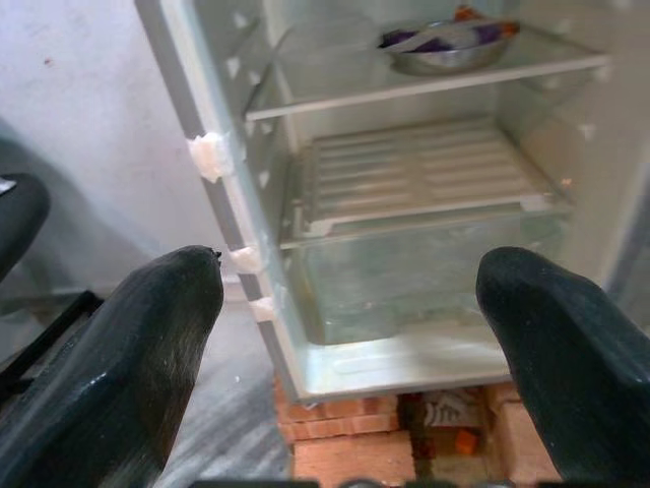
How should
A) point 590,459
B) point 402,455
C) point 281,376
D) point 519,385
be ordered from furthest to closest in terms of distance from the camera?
point 402,455 > point 281,376 > point 519,385 > point 590,459

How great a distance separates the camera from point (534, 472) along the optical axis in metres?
0.557

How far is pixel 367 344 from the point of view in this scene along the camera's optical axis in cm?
68.3

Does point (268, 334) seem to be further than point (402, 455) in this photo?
No

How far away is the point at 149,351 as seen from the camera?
6.4cm

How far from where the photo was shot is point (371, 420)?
717 millimetres

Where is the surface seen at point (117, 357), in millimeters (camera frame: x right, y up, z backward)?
(-30, -16, -59)

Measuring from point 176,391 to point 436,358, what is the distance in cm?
61.7

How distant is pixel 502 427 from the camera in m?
0.626

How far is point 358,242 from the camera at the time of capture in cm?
55.8

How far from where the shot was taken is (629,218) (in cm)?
42.3

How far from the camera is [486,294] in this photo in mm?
97

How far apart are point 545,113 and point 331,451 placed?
2.084 feet

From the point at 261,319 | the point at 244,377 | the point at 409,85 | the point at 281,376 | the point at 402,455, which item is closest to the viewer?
the point at 409,85

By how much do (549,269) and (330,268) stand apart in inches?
20.18

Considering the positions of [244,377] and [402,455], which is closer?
[402,455]

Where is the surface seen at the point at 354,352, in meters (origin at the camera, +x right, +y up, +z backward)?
(0.044, -0.177, -0.676)

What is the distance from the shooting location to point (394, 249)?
0.569m

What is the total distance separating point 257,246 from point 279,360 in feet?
0.655

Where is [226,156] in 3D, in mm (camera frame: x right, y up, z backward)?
(-94, 81, -387)

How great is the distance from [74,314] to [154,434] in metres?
1.196

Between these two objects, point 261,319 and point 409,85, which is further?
point 261,319

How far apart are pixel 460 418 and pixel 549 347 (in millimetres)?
821
